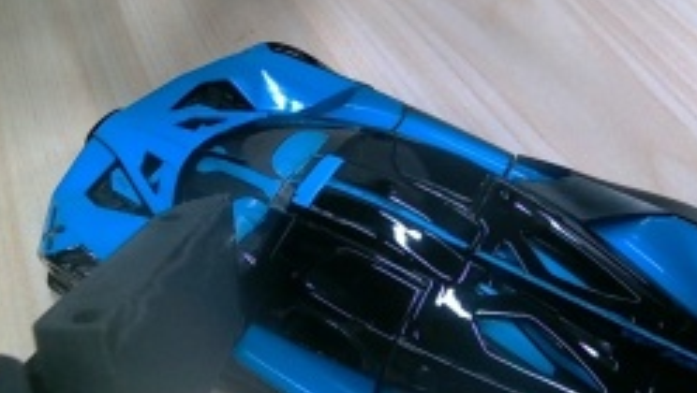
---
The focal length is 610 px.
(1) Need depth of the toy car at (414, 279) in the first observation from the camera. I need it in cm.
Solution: 9.5
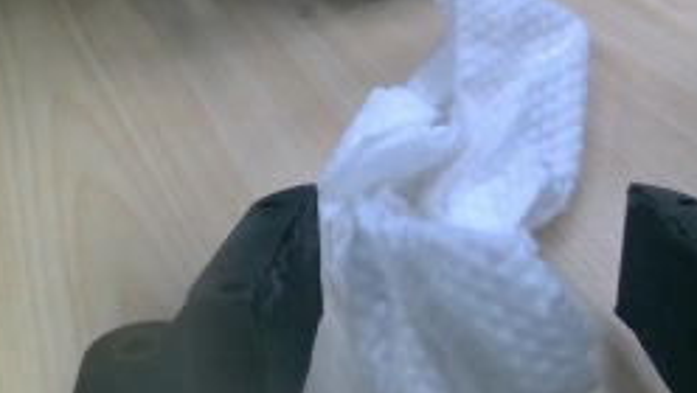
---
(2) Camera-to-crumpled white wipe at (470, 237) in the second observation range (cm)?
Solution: 8.4
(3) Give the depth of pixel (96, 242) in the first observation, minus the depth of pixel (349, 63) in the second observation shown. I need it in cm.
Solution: -6.8
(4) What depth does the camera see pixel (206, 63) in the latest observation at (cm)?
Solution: 19.6
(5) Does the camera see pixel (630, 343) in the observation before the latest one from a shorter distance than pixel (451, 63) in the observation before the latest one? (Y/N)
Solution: Y
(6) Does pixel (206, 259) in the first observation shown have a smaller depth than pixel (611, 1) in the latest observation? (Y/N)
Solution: Y
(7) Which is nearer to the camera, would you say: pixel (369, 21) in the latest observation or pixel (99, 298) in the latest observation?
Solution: pixel (99, 298) in the latest observation
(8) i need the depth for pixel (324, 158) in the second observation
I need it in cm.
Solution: 16.2
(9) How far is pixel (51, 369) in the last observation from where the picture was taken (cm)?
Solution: 14.9
